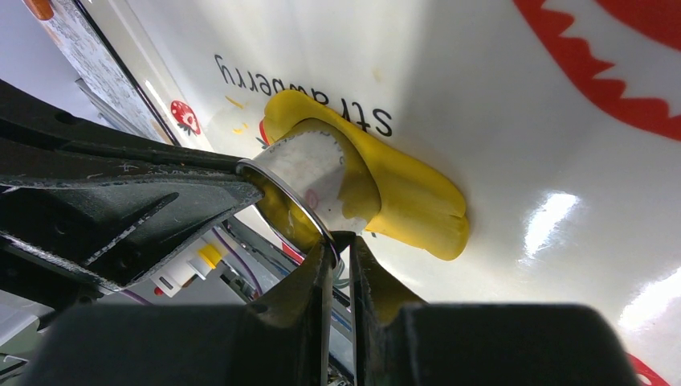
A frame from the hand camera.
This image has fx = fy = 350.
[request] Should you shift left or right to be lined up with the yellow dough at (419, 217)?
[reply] right
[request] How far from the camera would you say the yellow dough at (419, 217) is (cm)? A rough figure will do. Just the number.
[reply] 13
